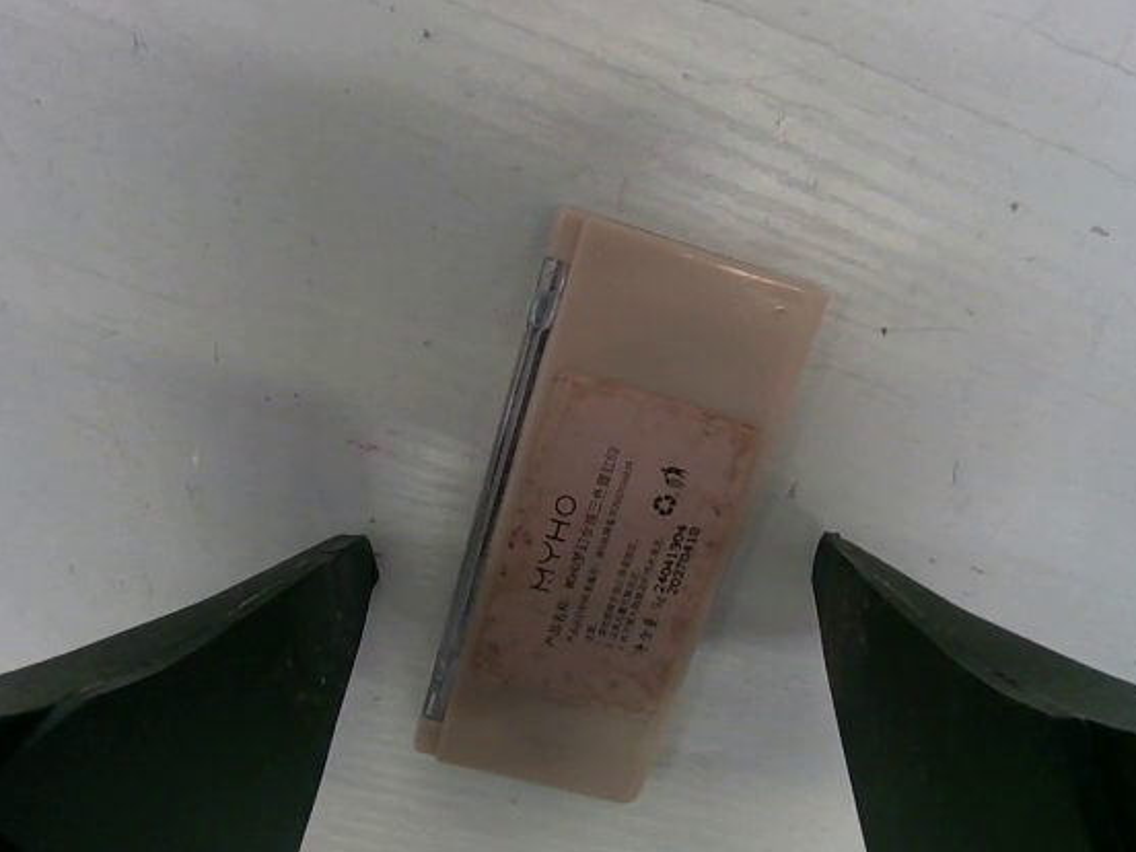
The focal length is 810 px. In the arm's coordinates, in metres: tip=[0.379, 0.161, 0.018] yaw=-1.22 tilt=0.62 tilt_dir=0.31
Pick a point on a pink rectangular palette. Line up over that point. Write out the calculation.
Pink rectangular palette: at (614, 509)
Spot straight below the gripper: (590, 558)
Error right in the picture ≈ 0.004 m
Error up in the picture ≈ 0.012 m
Picture right, in the arm's axes = (cos(yaw), sin(yaw)) = (cos(-1.22), sin(-1.22)) = (0.344, -0.939)
Picture up, in the arm's axes = (-sin(yaw), cos(yaw)) = (0.939, 0.344)
Move = error right × picture right + error up × picture up = 0.004 × (0.344, -0.939) + 0.012 × (0.939, 0.344) = (0.013, 0.000) m
New position = tip + move = (0.379, 0.161) + (0.013, 0.000) = (0.392, 0.161) m
Distance to move = √(0.013² + 0.000²) = 0.013 m
Lined up already (within 0.02 m)? 0.013 < 0.02, so yes
